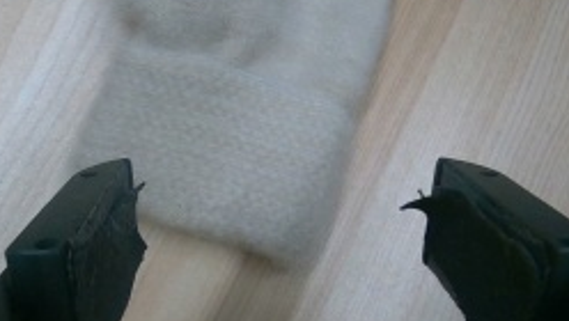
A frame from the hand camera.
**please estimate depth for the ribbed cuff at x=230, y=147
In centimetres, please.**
14.5 cm

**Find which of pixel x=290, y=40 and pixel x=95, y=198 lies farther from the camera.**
Pixel x=290, y=40

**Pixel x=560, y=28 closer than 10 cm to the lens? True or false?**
False

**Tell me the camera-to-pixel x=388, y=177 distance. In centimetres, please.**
16.9 cm

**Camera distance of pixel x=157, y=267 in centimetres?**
14.7 cm

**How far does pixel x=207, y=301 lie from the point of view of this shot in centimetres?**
14.7 cm

